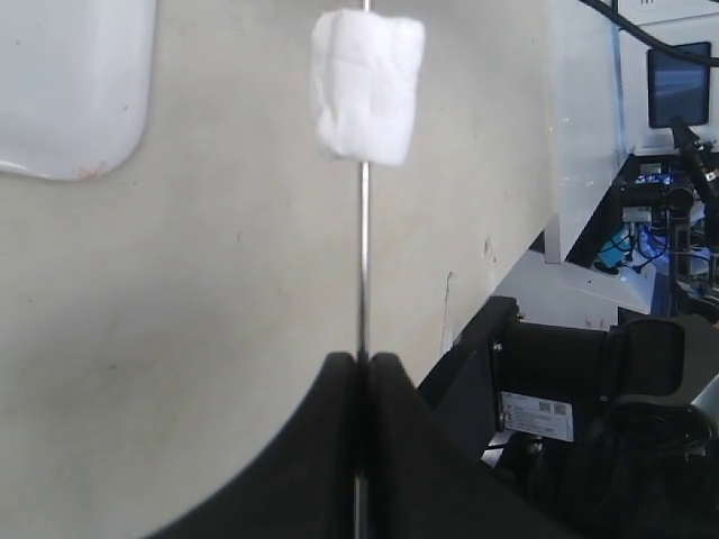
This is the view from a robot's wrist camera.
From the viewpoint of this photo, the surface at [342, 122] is 9.7 cm away.
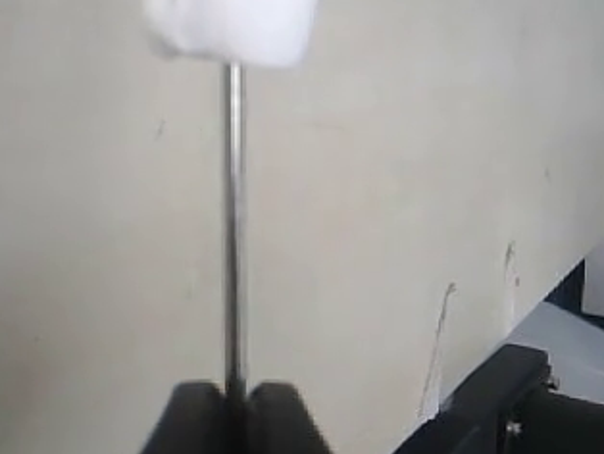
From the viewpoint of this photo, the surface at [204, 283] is 27.0 cm away.
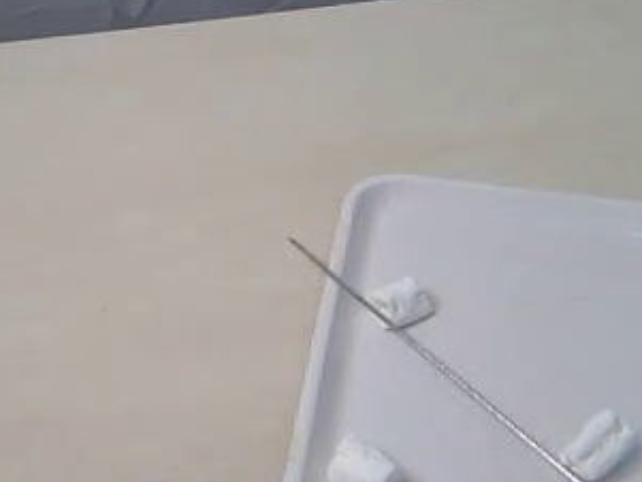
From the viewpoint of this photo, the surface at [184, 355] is 48.0 cm away.
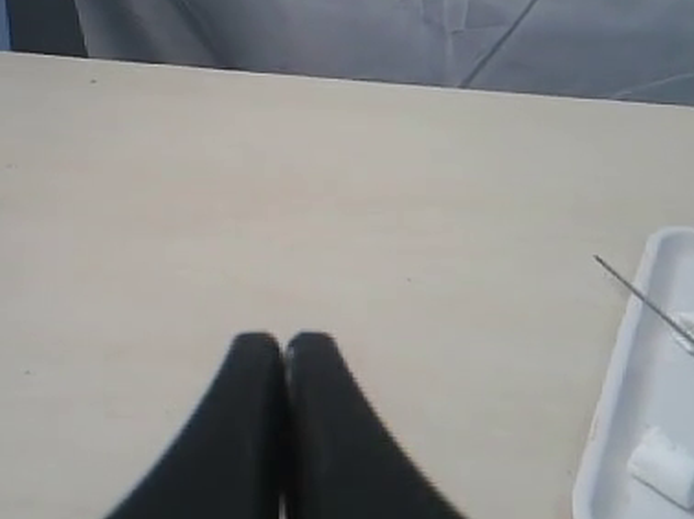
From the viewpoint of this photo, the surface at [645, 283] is 48.4 cm away.
